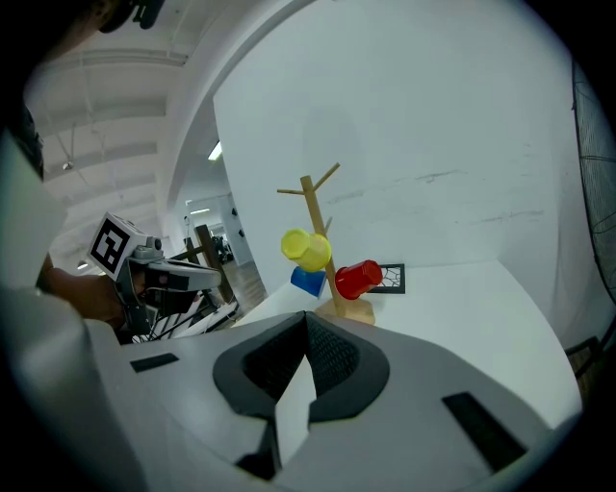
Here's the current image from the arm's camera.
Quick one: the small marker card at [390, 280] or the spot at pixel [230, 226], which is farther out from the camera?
the spot at pixel [230, 226]

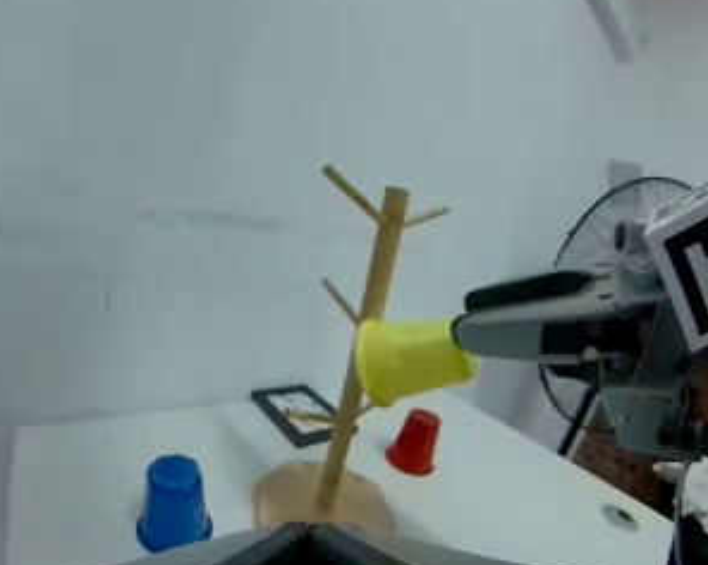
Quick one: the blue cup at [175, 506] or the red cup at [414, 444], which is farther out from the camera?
the red cup

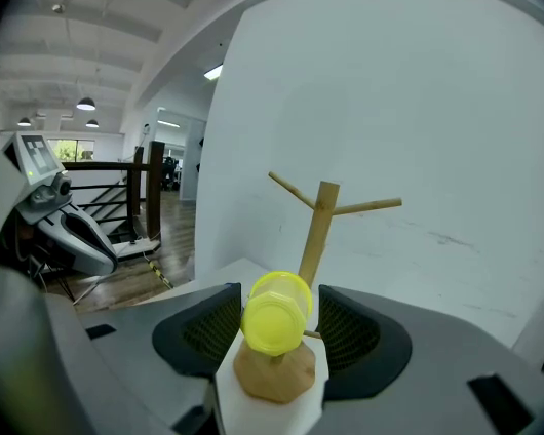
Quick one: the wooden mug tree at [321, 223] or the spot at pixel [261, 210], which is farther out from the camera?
the spot at pixel [261, 210]

